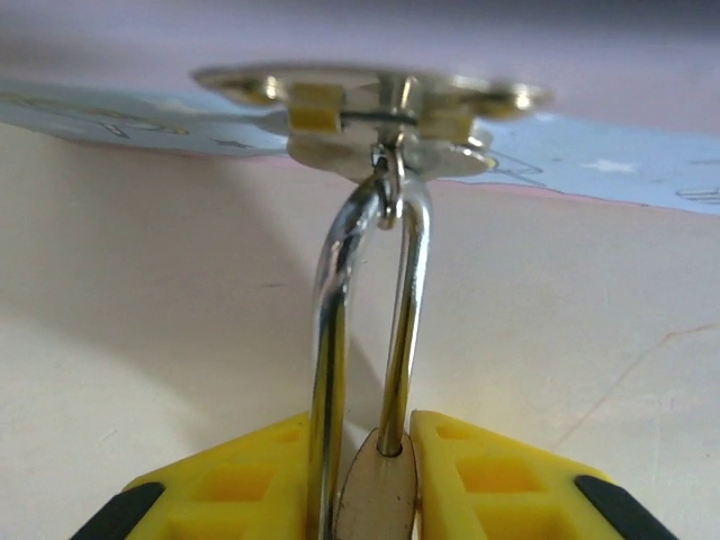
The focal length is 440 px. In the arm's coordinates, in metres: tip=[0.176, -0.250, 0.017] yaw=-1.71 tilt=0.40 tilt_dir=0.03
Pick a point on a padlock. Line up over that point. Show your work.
Padlock: at (378, 497)
Going straight down, the gripper lands at: (367, 434)
Gap right in the picture ≈ 0.004 m
Gap up in the picture ≈ -0.005 m
Picture right, in the arm's axes = (cos(yaw), sin(yaw)) = (cos(-1.71), sin(-1.71)) = (-0.139, -0.990)
Picture up, in the arm's axes = (-sin(yaw), cos(yaw)) = (0.990, -0.139)
Move = gap right × picture right + gap up × picture up = 0.004 × (-0.139, -0.990) + (-0.005) × (0.990, -0.139) = (-0.006, -0.003) m
New position = tip + move = (0.176, -0.250) + (-0.006, -0.003) = (0.170, -0.253) m
Distance to move = √((-0.006)² + (-0.003)²) = 0.007 m
Lined up already (within 0.02 m)? 0.007 < 0.02, so yes
